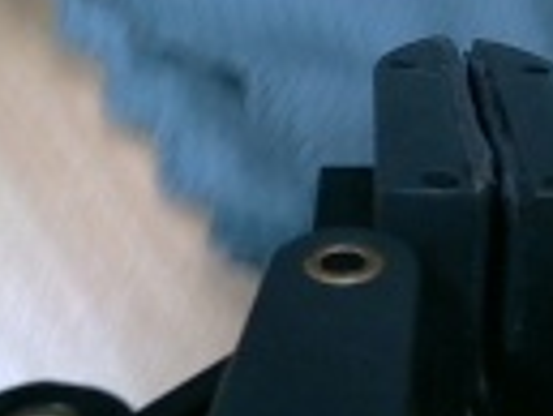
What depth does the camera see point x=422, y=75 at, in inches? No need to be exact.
3
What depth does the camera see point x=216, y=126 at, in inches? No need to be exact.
4
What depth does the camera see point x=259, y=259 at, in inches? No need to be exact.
4
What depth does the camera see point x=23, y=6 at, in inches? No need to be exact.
6
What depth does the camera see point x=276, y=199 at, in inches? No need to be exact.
4
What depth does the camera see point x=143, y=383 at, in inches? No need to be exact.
5
